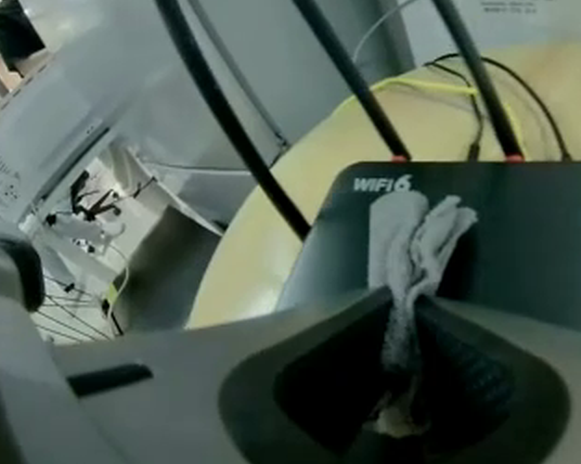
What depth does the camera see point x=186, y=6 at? Its depth is about 25.2 centimeters.
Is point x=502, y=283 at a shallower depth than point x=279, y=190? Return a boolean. true
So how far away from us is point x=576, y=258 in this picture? Somewhere near 8.6 centimeters.
